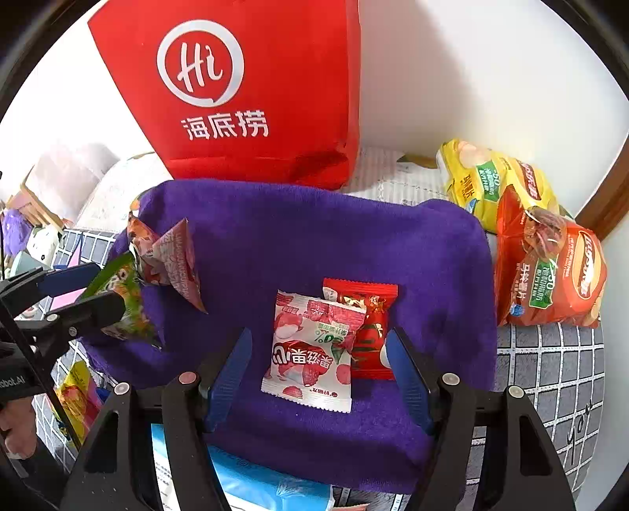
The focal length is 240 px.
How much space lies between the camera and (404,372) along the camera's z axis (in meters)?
0.086

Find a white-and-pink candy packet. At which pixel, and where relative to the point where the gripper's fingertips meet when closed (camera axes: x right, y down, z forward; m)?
(311, 354), offset (-0.006, 0.018, 0.015)

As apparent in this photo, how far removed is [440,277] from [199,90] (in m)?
0.248

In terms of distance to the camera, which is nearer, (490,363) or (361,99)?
(490,363)

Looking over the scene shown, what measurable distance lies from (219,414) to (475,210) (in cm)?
23.6

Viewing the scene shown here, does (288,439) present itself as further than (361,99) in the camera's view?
No

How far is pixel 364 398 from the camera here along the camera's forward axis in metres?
0.152

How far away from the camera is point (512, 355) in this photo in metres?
0.151

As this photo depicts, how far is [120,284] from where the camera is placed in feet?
0.426

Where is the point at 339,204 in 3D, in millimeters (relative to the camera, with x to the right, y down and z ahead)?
(17, -52, 196)

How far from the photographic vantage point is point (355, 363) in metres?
0.155

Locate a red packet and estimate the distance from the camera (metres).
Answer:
(374, 315), 0.161 metres

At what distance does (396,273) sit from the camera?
0.188 m

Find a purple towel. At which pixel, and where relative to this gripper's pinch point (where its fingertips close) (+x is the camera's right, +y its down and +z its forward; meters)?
(315, 236), offset (-0.005, -0.063, 0.078)

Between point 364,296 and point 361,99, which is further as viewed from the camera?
point 361,99

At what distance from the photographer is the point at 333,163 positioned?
8.00 inches

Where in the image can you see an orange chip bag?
[550,275]

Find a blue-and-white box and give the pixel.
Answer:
(256, 480)

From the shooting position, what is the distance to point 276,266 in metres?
0.202

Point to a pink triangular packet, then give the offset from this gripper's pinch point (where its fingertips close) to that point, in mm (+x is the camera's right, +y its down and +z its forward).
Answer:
[177,260], offset (-107, -42, 30)

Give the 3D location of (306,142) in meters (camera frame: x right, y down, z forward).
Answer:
(-0.010, -0.104, 0.183)

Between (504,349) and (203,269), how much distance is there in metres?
0.280

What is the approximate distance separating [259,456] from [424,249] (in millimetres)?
204
